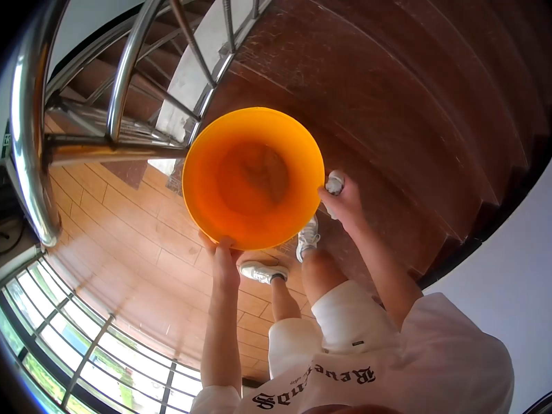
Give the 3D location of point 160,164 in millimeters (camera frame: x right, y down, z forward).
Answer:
(-609, -218, 974)

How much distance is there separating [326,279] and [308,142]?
0.344m

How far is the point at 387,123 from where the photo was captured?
73.1 cm

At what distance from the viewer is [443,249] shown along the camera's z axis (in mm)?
1101

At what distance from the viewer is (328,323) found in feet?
1.644

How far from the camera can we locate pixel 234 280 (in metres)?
0.412

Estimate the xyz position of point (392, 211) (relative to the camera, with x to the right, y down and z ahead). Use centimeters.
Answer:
(60.0, 2.2, 98.3)

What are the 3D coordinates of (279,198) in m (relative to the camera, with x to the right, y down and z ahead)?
(0.014, -0.032, 0.823)

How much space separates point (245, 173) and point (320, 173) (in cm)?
39.5

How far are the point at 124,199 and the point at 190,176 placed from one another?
1.104 metres

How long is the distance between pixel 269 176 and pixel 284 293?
615mm

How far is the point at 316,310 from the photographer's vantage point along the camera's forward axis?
0.514 m

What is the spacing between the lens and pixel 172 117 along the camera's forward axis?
0.814 m

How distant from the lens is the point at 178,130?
2.746 feet

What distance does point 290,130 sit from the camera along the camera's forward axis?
1.455ft

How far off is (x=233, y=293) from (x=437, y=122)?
1023 millimetres

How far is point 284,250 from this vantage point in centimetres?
115.8
